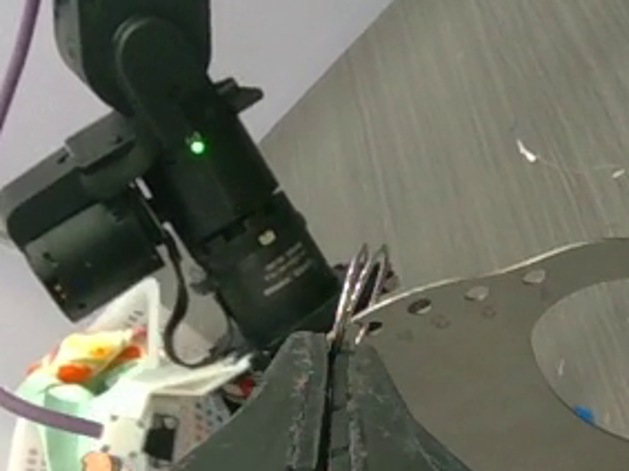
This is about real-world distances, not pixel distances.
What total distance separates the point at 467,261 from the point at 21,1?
20.03 inches

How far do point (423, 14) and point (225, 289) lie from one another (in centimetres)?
46.8

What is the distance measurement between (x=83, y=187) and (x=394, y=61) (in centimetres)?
47.4

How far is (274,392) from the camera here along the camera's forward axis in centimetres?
11.8

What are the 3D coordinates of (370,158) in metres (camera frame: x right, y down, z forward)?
(0.048, -0.065, 0.824)

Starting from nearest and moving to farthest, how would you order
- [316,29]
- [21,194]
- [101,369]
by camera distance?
[21,194]
[101,369]
[316,29]

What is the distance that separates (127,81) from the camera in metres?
0.41

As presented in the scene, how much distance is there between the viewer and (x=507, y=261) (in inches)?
25.03

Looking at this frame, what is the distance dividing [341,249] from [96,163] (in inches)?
15.52

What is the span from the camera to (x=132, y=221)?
44.2cm

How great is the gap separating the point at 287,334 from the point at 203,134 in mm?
101

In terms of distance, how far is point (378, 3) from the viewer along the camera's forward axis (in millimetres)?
930

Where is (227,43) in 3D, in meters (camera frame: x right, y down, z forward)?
(-0.085, -0.189, 0.953)

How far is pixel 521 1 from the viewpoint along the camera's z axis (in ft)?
2.42

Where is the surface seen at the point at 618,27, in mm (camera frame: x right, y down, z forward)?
(204, -139, 636)

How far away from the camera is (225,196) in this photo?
445mm

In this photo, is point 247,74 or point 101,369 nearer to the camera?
point 101,369

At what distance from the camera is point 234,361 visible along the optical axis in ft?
1.52

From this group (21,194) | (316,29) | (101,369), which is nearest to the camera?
(21,194)

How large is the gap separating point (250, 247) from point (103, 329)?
1.516 ft

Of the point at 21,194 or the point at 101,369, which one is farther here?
the point at 101,369

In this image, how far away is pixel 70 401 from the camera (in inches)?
32.56
